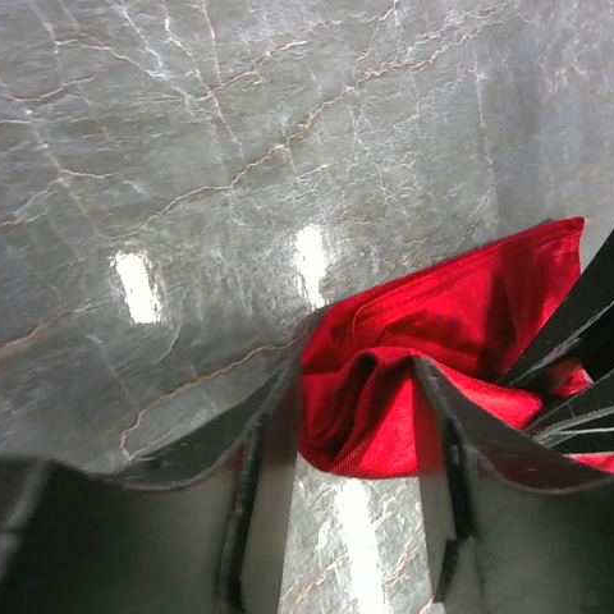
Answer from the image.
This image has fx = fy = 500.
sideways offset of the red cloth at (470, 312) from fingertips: Right 0.050 m.
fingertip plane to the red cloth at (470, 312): 0.059 m.
